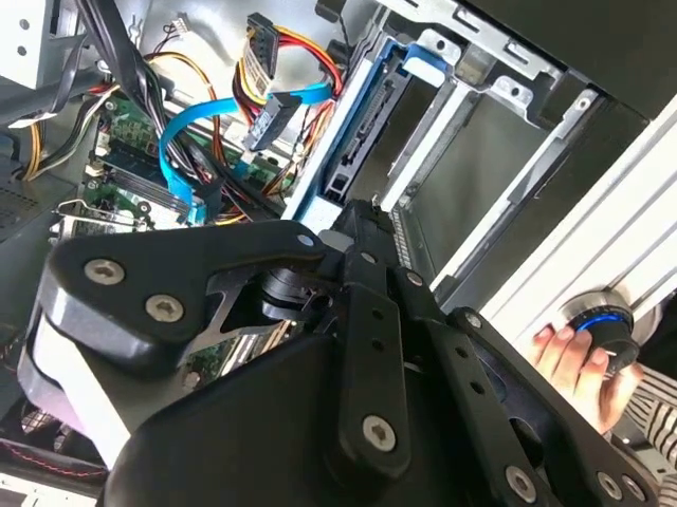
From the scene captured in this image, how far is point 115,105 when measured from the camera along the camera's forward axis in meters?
0.31

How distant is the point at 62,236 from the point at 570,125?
364 millimetres

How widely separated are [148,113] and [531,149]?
216mm

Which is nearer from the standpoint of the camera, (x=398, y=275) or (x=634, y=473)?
(x=634, y=473)

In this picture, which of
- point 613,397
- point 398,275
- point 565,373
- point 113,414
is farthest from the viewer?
point 613,397

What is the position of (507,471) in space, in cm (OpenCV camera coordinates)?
(2.7, 3.5, 6.6)

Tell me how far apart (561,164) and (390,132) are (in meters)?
0.07

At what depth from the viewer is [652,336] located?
2.230 ft

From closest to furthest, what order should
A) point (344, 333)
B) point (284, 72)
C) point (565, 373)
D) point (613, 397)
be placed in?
point (344, 333) → point (284, 72) → point (565, 373) → point (613, 397)

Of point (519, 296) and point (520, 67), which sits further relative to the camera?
point (519, 296)

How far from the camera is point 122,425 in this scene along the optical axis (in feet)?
0.20

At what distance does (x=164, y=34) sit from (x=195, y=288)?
28.6cm

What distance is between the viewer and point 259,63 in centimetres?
18.5

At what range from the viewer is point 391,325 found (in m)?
0.09

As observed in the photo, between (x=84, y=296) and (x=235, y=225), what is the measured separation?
0.141 feet

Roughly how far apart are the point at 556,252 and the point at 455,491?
37.7 centimetres

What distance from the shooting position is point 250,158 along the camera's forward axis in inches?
11.25

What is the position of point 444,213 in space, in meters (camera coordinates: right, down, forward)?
(0.073, -0.025, 0.283)

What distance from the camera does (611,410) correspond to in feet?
1.39

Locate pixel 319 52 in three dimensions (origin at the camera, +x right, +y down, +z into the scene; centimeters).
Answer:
(-0.8, -9.8, 20.5)

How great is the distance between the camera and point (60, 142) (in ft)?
1.08

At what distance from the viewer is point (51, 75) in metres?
0.23

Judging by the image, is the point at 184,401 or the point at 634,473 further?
the point at 634,473
